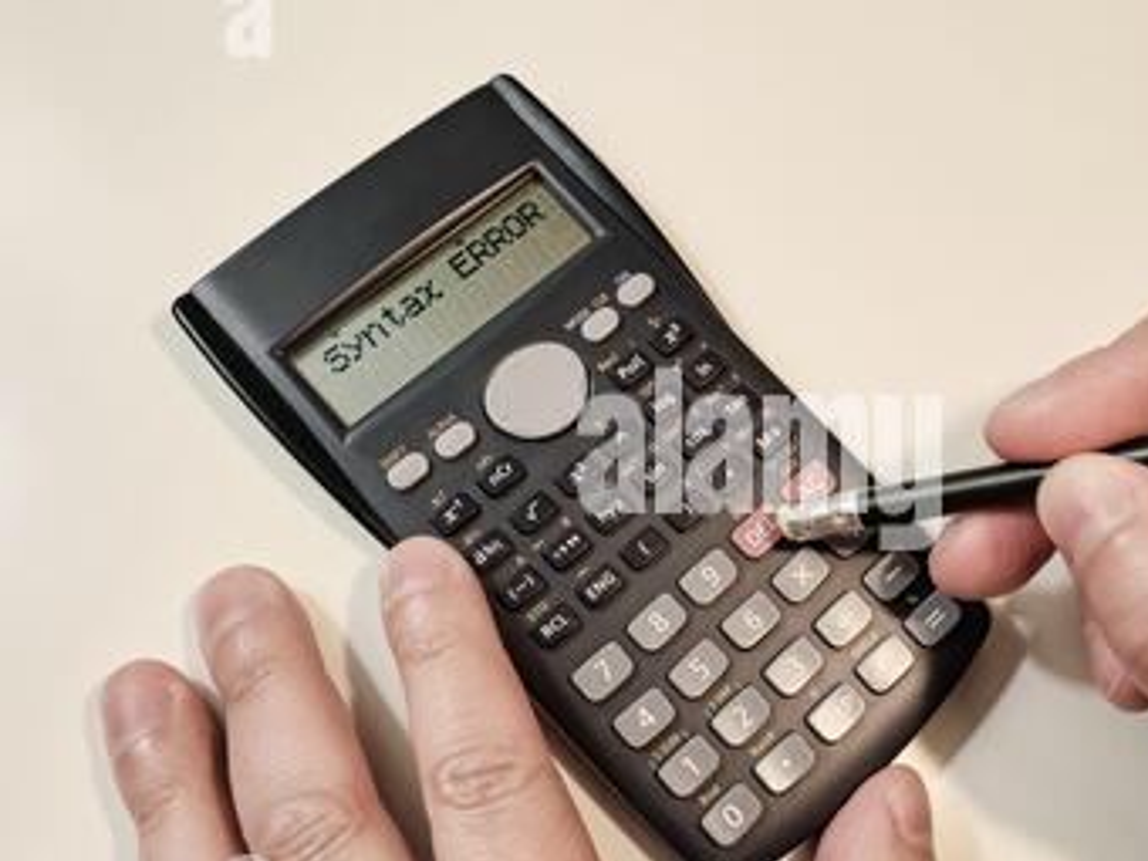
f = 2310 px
distance camera the display bezel
Tell me briefly.
457 mm.

In this picture, how far from the camera is the calculator keypad? Tell me briefly.
Looks like 442 mm.

Is the calculator lcd screen nearer than 200 mm to the camera or not?
nope

So how far away from us is the black scientific calculator in this picture? Tell me briefly.
It's roughly 446 mm from the lens.

What is the distance between the camera and the surface at x=676, y=143? Tell me briefly.
Somewhere near 493 mm.

camera to the surface at x=427, y=616 distance pls
Tell me briefly.
Estimated at 424 mm.

how about the surface at x=55, y=471, is it farther than 1100 mm from the camera
nope

What's the camera's distance to the surface at x=1112, y=28? Tell me briefly.
Depth: 512 mm.

